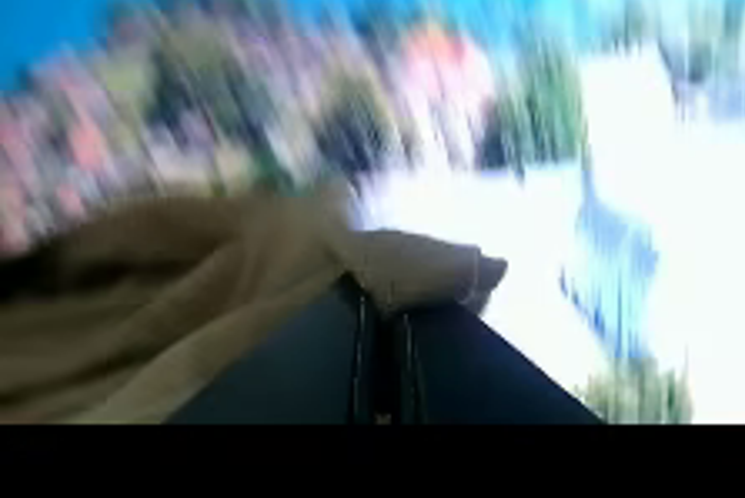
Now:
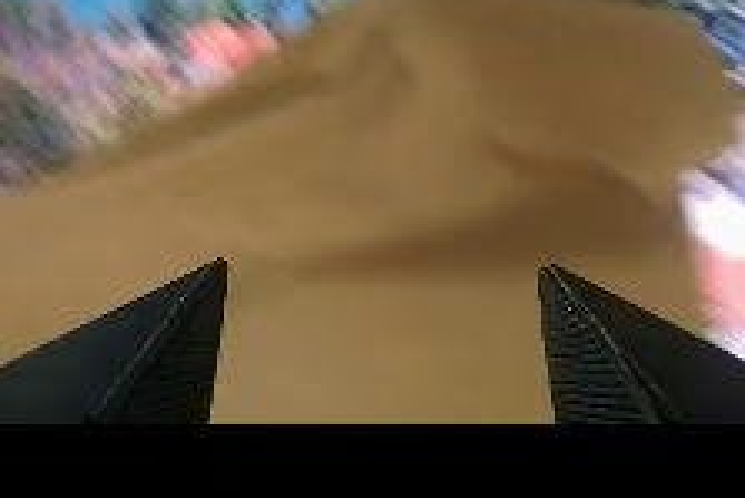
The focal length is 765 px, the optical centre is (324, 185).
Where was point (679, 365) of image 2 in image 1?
on the gripper
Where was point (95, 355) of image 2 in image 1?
on the gripper
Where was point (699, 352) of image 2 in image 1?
on the gripper
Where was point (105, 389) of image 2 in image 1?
on the gripper
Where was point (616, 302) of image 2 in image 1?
on the gripper
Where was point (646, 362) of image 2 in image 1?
on the gripper
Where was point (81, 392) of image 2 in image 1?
on the gripper
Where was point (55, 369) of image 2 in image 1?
on the gripper
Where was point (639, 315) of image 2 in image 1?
on the gripper
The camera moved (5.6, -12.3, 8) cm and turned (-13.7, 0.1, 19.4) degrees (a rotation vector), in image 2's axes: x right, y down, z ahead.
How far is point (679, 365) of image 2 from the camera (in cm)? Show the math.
Match in image 1: it moves with the camera, so can't triangulate
Estimated depth ≈ 12.1 cm
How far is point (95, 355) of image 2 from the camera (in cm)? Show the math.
Match in image 1: it moves with the camera, so can't triangulate
Estimated depth ≈ 12.3 cm
